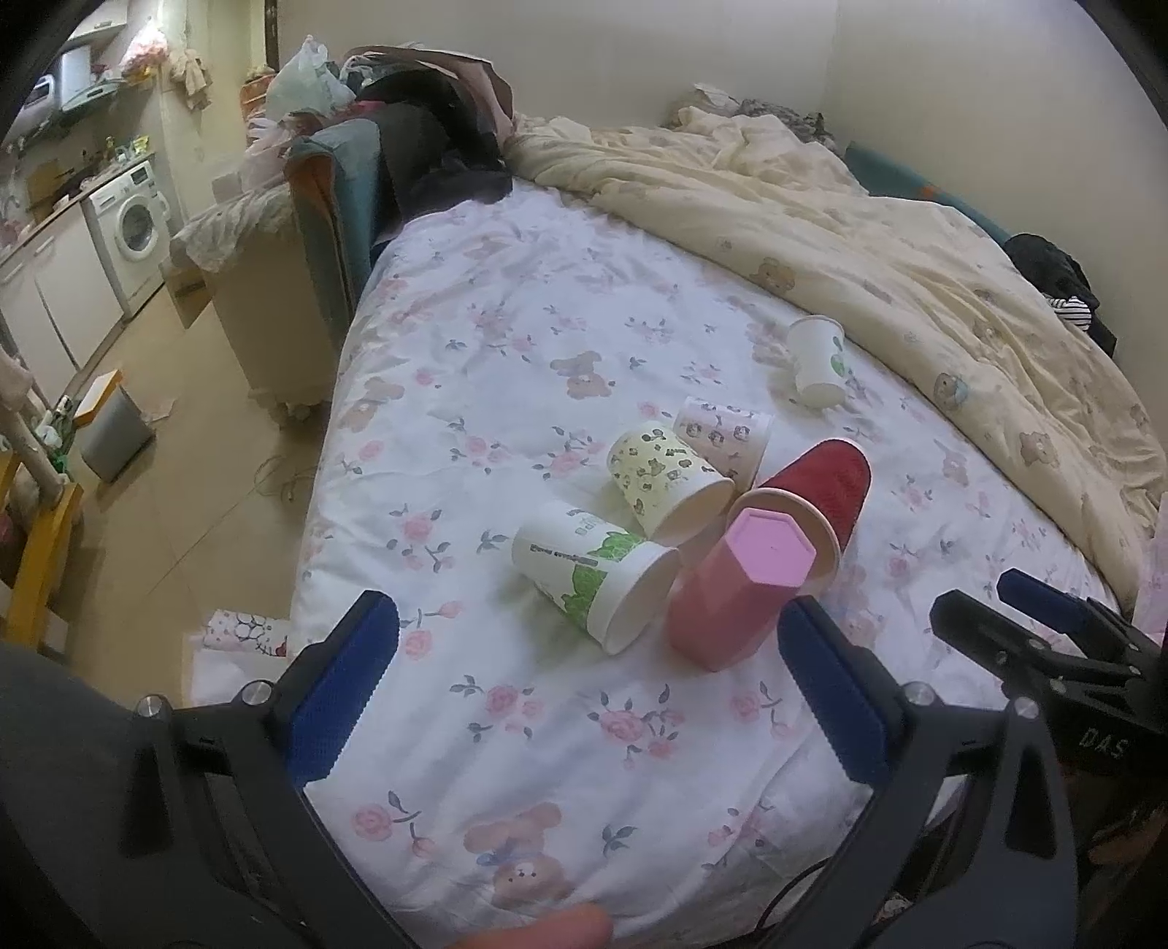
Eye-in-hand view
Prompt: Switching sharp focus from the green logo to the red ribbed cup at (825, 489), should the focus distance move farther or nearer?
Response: nearer

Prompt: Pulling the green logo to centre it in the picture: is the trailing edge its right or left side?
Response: right

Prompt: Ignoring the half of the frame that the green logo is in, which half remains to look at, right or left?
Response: left

